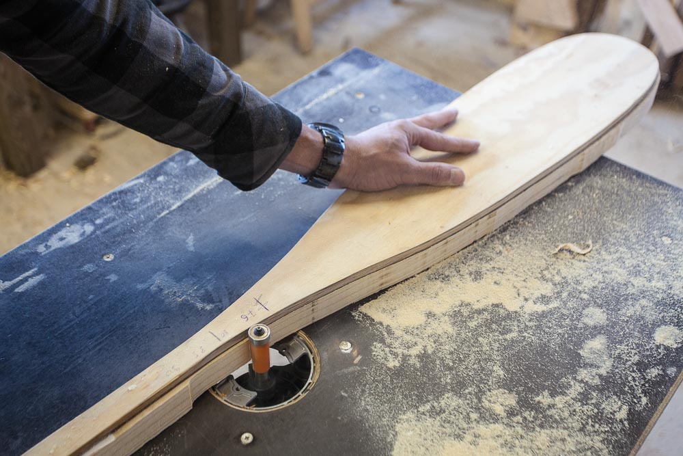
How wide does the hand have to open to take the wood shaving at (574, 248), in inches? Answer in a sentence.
Edge to edge, the wood shaving at (574, 248) spans 0.4 inches.
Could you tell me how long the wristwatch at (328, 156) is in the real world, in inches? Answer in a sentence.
The real-world length of the wristwatch at (328, 156) comes to approximately 2.9 inches.
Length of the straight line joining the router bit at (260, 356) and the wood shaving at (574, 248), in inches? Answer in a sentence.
Between the router bit at (260, 356) and the wood shaving at (574, 248), the distance is 15.9 inches.
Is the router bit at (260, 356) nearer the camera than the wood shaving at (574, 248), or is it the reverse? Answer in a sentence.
Checking the router bit at (260, 356) against the wood shaving at (574, 248), the one with less depth is the router bit.
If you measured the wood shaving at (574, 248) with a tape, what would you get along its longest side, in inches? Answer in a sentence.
The maximum extent of the wood shaving at (574, 248) is roughly 1.7 inches.
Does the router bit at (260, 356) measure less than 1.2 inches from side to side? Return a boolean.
True
